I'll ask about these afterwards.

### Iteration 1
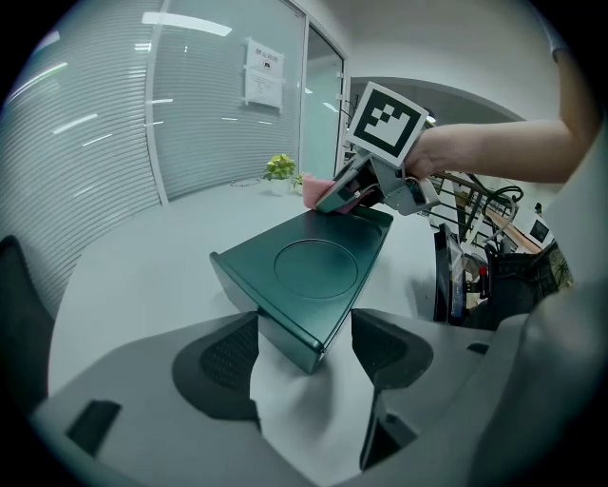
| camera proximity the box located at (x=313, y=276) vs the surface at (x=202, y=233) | the box located at (x=313, y=276) |
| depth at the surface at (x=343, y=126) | 155.7 cm |
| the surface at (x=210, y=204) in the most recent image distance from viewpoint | 46.2 cm |
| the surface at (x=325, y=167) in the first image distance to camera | 172.5 cm |

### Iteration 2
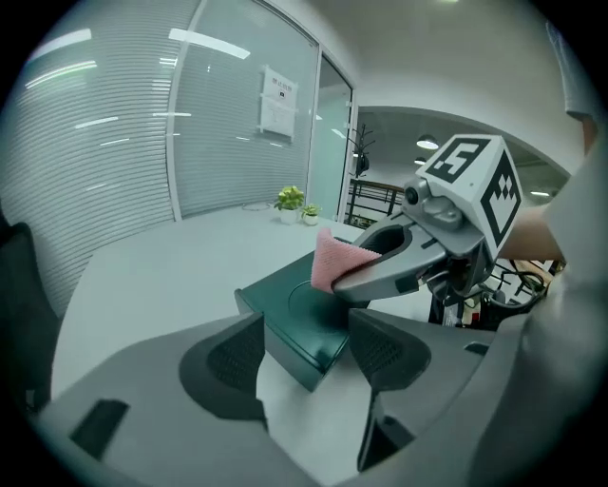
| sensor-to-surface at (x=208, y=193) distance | 67.9 cm |
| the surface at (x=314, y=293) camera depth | 18.1 cm |
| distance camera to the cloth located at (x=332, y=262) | 12.4 cm |
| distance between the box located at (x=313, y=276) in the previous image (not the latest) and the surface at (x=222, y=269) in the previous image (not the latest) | 8.2 cm |
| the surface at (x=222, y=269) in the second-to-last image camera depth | 11.9 cm |
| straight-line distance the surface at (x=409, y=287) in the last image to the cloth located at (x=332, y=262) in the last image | 6.8 cm |
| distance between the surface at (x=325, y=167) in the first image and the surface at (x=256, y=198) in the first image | 151.9 cm |
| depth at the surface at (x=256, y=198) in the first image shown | 51.6 cm |
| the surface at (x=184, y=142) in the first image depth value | 48.1 cm |
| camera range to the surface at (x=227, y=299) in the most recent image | 23.4 cm |
